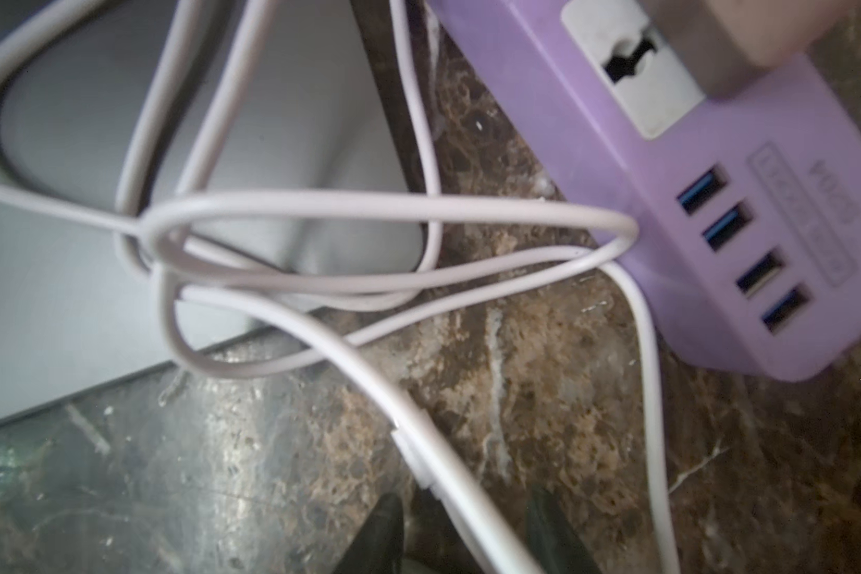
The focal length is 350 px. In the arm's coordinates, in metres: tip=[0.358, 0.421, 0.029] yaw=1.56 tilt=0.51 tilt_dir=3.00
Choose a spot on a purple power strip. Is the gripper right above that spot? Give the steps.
Purple power strip: at (835, 224)
Spot straight below the gripper: (462, 490)
Offset right in the picture ≈ 0.081 m
Offset up in the picture ≈ 0.069 m
Picture right, in the arm's axes = (cos(yaw), sin(yaw)) = (cos(1.56), sin(1.56)) = (0.011, 1.000)
Picture up, in the arm's axes = (-sin(yaw), cos(yaw)) = (-1.000, 0.011)
Move = offset right × picture right + offset up × picture up = 0.081 × (0.011, 1.000) + 0.069 × (-1.000, 0.011) = (-0.068, 0.082) m
New position = tip + move = (0.358, 0.421) + (-0.068, 0.082) = (0.290, 0.503) m
Distance to move = √((-0.068)² + 0.082²) = 0.107 m
Lined up (within 0.02 m)? 0.107 ≥ 0.02, so no
